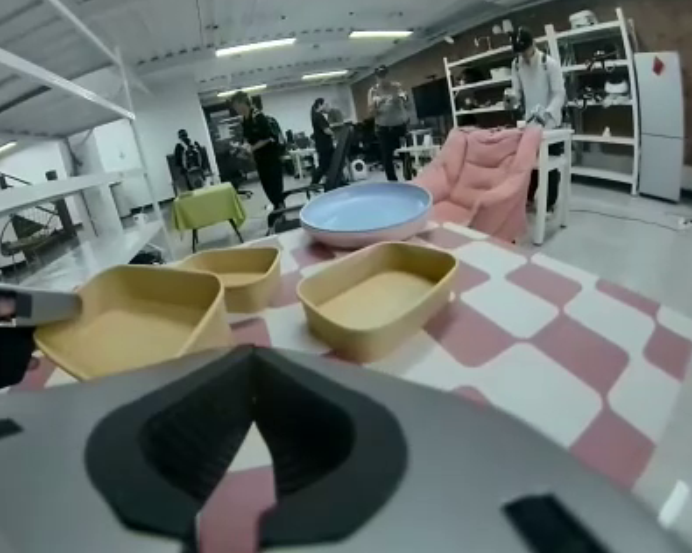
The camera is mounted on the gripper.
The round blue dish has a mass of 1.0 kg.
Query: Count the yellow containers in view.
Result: There are three yellow containers.
Query: distance camera the surface at [360, 198]
Result: Its depth is about 0.61 m.
Query: So how far away from us is the held container located at [127, 326] in this picture?
Result: Roughly 0.20 m from the viewpoint.
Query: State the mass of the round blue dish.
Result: 1.0 kg
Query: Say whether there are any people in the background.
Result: Yes, there are people in the background.
Query: Tell me which of the surface at [165, 195] and the surface at [65, 331] is more distant from the lens.
Result: That would be the surface at [165, 195].
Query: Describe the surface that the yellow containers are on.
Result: They are on a surface with a pink and white checkered pattern.
